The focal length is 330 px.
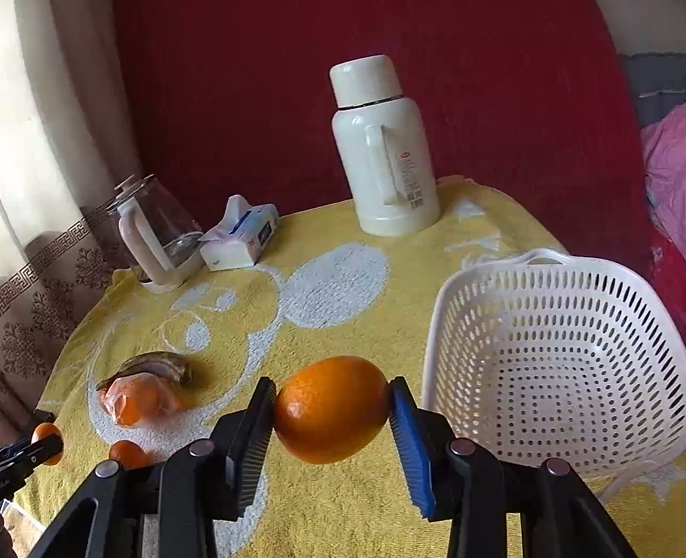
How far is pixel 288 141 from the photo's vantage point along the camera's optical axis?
3.081 ft

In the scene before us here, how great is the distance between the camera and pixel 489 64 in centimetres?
72.8

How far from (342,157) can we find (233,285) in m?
0.235

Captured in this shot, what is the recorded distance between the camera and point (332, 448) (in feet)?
0.326

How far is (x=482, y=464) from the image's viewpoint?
0.066 metres

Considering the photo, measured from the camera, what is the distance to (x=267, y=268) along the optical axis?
463mm

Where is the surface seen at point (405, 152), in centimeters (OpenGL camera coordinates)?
(7.9, 15.9, -38.3)

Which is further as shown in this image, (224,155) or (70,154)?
(224,155)

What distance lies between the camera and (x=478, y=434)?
0.616ft

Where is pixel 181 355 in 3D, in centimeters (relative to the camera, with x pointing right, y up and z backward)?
(-19.4, -9.0, -35.2)

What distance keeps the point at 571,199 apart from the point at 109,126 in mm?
1536

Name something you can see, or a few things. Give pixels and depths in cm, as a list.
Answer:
- empty white basket [561,360]: 20.9 cm

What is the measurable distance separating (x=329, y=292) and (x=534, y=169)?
31.64 inches

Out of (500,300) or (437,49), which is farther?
(437,49)

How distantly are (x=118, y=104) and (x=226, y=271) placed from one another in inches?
39.05

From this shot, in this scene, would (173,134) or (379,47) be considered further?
(173,134)

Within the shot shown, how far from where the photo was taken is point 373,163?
387 mm

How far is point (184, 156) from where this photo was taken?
1005 millimetres
